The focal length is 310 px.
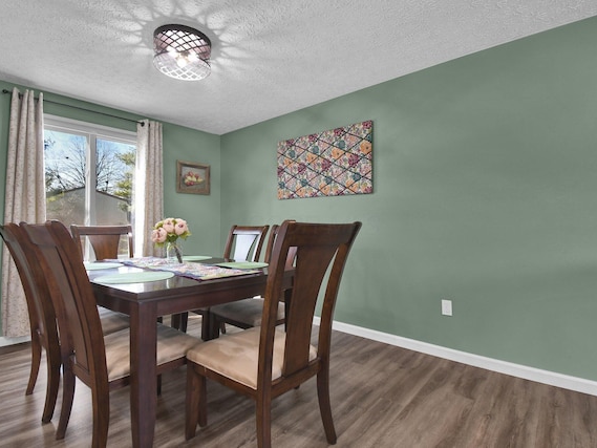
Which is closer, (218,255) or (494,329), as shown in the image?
(494,329)

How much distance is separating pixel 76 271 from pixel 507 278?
2.48 m

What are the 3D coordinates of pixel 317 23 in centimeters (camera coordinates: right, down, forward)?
(13, -130, 203)

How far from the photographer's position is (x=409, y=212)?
2.65 meters

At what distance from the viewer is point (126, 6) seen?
1.91 meters

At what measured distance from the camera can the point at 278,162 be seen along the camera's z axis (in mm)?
3704

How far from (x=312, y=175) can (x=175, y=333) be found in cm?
216

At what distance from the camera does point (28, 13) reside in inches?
78.4

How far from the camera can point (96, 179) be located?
349 cm

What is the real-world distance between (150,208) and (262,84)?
1.92 m

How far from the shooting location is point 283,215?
12.0ft

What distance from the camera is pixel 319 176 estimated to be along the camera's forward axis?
3.27 metres

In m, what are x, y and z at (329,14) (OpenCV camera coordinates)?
(0.20, -1.30, 1.94)

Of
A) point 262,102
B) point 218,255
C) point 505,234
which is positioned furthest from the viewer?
point 218,255

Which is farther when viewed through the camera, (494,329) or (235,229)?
(235,229)

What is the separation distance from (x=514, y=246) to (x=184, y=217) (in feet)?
11.8

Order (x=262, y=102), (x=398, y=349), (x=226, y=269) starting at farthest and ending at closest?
1. (x=262, y=102)
2. (x=398, y=349)
3. (x=226, y=269)

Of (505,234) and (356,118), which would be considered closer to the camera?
(505,234)

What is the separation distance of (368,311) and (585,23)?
256 centimetres

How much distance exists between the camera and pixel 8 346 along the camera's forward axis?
2.82 metres

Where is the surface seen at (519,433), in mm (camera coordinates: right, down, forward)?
(1084, 1026, 1489)

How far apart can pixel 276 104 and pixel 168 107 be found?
3.90ft

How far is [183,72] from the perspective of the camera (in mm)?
2336
